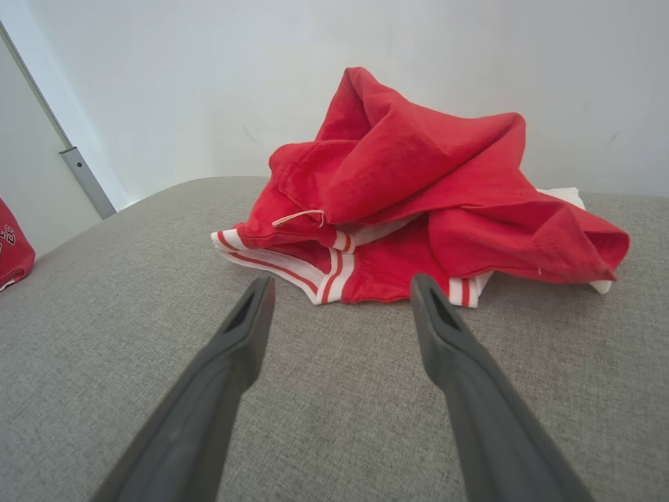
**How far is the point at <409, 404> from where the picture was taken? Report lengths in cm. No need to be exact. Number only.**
14

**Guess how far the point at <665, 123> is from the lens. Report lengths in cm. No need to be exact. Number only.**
32

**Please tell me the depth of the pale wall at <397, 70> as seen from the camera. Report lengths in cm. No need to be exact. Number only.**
43

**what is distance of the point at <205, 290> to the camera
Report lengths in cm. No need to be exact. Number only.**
24

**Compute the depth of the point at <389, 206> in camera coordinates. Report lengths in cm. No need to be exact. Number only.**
21

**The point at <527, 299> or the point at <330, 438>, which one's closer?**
point at <330, 438>

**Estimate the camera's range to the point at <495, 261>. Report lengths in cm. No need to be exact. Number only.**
15

